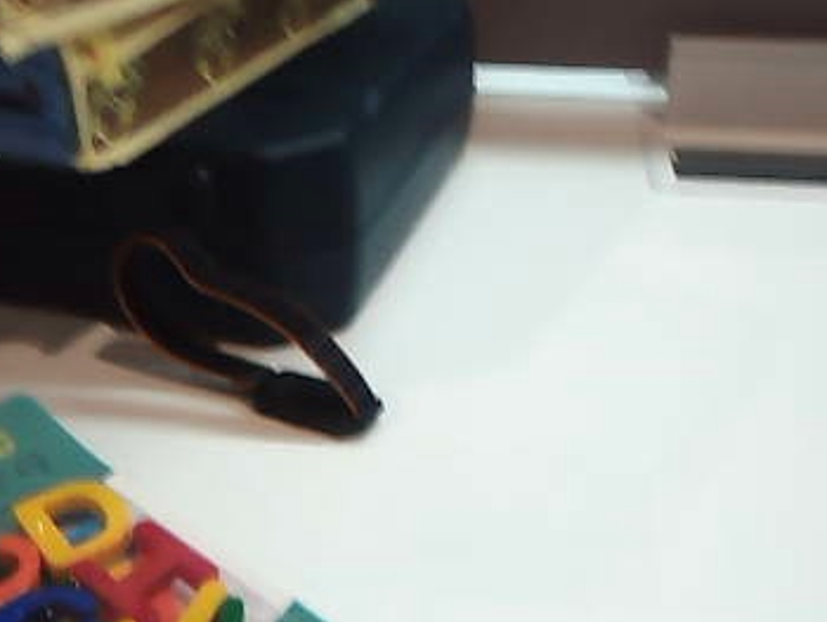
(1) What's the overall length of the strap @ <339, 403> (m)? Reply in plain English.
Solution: My estimate is 0.120 m.
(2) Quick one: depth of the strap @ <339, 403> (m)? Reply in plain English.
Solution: About 0.400 m from the camera.
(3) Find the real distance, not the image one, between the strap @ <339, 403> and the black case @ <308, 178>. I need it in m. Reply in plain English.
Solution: Somewhere around 0.089 m.
